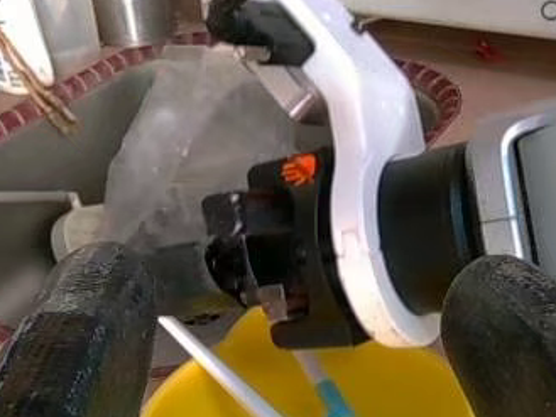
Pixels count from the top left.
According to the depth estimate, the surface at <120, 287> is 0.089 meters from the camera.
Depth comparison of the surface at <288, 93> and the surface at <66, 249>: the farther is the surface at <66, 249>.
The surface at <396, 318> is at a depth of 0.186 meters.
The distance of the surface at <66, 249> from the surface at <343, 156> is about 0.474 meters.
